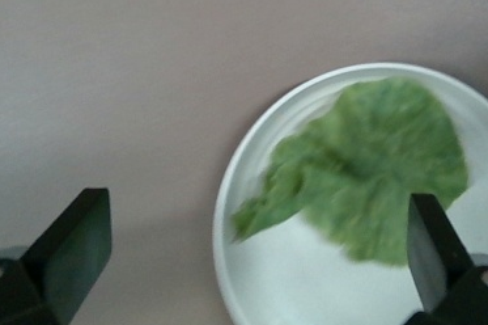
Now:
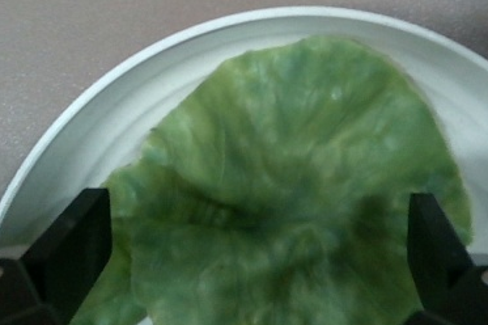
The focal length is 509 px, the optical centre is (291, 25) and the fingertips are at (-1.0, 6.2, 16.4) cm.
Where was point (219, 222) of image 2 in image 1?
[338, 168]
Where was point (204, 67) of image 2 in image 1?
[334, 89]
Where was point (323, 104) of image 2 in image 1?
[396, 112]
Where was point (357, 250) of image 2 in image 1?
[409, 188]
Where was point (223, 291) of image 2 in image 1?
[342, 204]
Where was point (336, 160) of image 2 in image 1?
[400, 142]
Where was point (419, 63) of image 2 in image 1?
[446, 95]
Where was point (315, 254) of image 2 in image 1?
[388, 189]
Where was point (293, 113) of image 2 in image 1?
[380, 116]
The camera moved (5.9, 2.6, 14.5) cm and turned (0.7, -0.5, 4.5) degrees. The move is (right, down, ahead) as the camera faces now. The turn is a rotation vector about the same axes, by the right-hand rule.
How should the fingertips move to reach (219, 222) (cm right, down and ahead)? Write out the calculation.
Match in image 1: (338, 168)
Lens distortion: small
Corrected for the turn = (338, 168) rotated by (-0.7, 0.5, -4.5) degrees = (354, 171)
Parallax in x = 354 − 219 = 135 px
Pixels from centre = 354 − 291 = 63 px
Depth = (focal length × move right − pixels from centre × move ahead) / parallax = (509 × 5.9 − 63 × 14.5) / 135 = (3003.1 − 913.5) / 135 = 2089.6 / 135 = 15.5 cm
Right of the camera = (x − centre x) × depth / focal length = (219 − 291) × 15.5 / 509 = -2.2 cm
Down from the camera = (y − centre y) × depth / focal length = (222 − 25) × 15.5 / 509 = 6.0 cm
From the fingertips = (right, down, depth) − fingertips = (-2.2, 6.0, 15.5) − (-1.0, 6.2, 16.4) = (-1.2, -0.2, -0.9) cm
Between the fingers? yes
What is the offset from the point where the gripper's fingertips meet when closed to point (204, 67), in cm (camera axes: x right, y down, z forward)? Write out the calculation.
Match in image 1: (334, 89)
Lens distortion: small
Corrected for the turn = (334, 89) rotated by (-0.7, 0.5, -4.5) degrees = (344, 92)
Parallax in x = 344 − 204 = 140 px
Pixels from centre = 344 − 291 = 53 px
Depth = (focal length × move right − pixels from centre × move ahead) / parallax = (509 × 5.9 − 53 × 14.5) / 140 = (3003.1 − 768.5) / 140 = 2234.6 / 140 = 16.0 cm
Right of the camera = (x − centre x) × depth / focal length = (204 − 291) × 16.0 / 509 = -2.7 cm
Down from the camera = (y − centre y) × depth / focal length = (67 − 25) × 16.0 / 509 = 1.3 cm
From the fingertips = (right, down, depth) − fingertips = (-2.7, 1.3, 16.0) − (-1.0, 6.2, 16.4) = (-1.7, -4.9, -0.4) cm
Between the fingers? no
